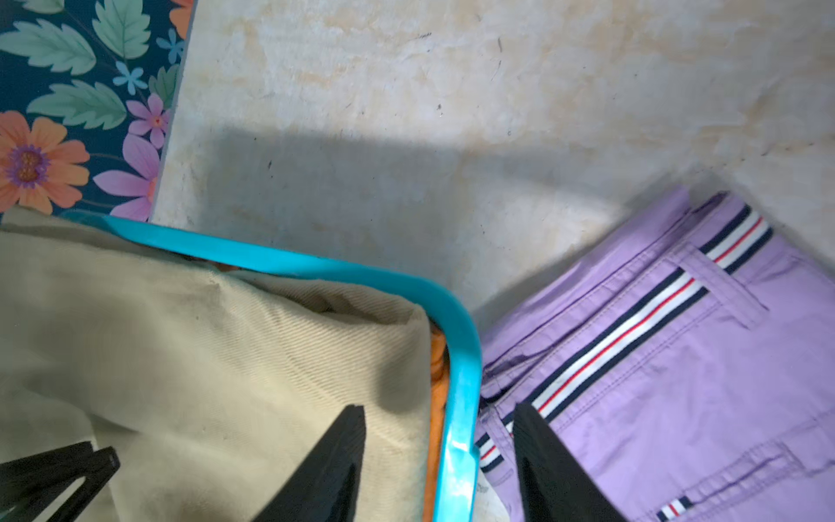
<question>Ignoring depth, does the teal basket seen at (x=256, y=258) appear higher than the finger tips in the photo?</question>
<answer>yes</answer>
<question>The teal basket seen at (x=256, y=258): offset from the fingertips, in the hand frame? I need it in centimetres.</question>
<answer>9.2 cm to the left, 1.7 cm up, 7.7 cm forward</answer>
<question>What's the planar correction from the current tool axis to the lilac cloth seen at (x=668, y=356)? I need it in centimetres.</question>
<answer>13.7 cm to the right, 3.3 cm down</answer>
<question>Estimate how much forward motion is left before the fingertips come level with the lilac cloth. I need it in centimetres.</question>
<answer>6.3 cm</answer>
